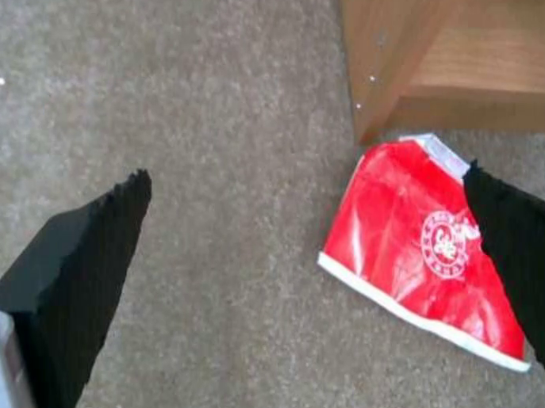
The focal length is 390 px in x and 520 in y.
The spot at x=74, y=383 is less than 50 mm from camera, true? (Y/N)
N.

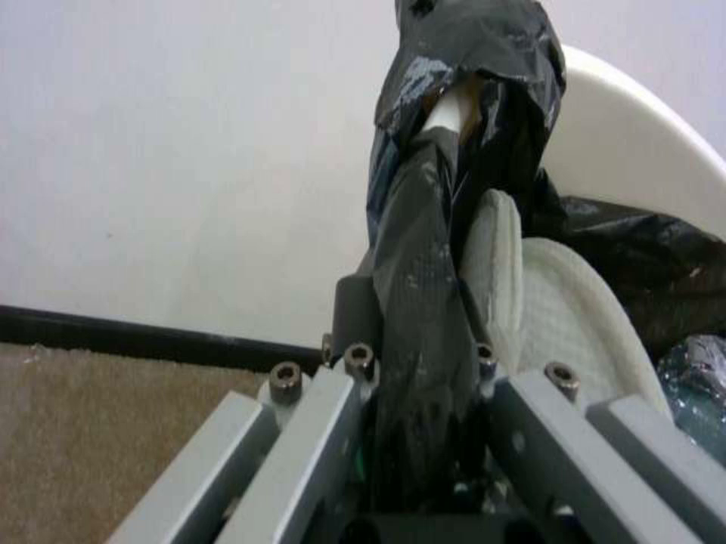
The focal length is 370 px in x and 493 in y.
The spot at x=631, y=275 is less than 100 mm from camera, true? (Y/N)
N.

